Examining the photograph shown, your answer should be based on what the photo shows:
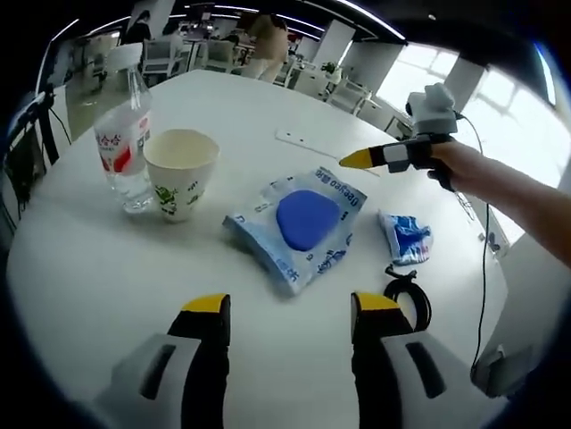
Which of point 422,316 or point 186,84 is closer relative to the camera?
point 422,316

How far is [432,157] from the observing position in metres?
0.19

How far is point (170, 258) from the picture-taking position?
0.15 m

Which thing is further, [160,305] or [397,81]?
[397,81]

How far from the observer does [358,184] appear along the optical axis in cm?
37.6

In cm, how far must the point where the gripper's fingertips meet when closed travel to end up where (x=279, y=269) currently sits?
5.1

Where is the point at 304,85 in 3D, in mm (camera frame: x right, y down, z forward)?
(220, -1998, 2463)

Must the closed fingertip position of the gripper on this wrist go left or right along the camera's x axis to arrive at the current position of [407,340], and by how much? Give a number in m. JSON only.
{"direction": "right", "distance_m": 0.052}

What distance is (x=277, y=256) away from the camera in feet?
0.63

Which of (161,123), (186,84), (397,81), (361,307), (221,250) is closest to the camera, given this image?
(361,307)

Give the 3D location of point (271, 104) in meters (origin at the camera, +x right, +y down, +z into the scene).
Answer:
(-0.061, -0.347, 0.530)

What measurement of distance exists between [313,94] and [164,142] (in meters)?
3.07

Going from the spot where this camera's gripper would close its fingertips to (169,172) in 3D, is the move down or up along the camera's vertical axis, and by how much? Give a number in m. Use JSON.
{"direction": "up", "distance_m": 0.082}

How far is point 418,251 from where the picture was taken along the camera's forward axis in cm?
29.7

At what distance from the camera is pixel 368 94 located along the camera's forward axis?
7.822 ft

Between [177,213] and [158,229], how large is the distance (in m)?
0.03

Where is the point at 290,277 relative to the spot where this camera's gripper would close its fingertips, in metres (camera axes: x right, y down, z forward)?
(0.002, 0.013, 0.052)

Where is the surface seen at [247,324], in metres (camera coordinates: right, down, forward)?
(-0.039, 0.101, 0.144)

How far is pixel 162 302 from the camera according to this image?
125 millimetres

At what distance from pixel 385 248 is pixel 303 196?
162mm

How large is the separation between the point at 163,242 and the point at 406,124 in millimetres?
3230

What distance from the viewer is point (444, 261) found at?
1.101ft

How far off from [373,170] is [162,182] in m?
0.48

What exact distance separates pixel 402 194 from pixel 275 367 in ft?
1.64

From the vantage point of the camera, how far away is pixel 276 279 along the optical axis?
7.18 inches

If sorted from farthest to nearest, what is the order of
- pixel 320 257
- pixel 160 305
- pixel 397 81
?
1. pixel 397 81
2. pixel 320 257
3. pixel 160 305

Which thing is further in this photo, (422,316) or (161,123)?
(161,123)
